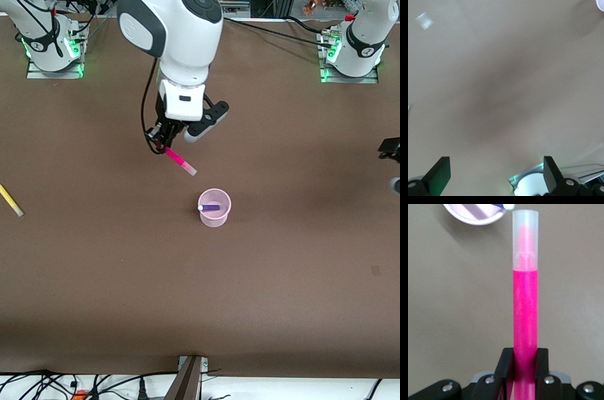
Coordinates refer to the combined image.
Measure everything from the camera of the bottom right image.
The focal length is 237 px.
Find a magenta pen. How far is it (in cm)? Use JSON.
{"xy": [526, 313], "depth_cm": 14.4}
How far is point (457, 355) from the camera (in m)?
0.423
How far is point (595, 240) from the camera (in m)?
0.470
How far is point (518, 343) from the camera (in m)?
0.146
